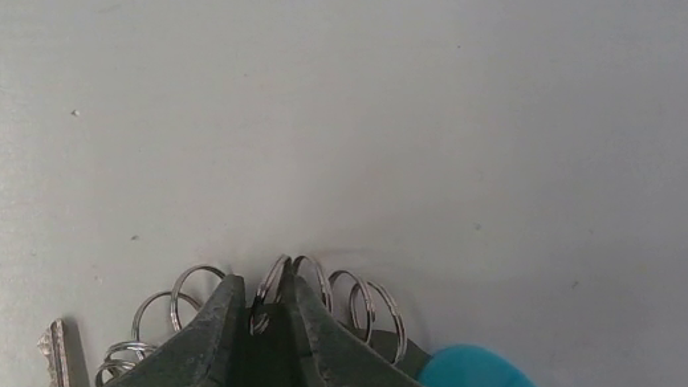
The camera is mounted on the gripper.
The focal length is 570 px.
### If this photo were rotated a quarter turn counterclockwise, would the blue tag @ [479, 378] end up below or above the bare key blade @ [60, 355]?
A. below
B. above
B.

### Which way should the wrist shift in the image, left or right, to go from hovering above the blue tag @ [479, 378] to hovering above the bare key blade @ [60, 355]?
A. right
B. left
B.

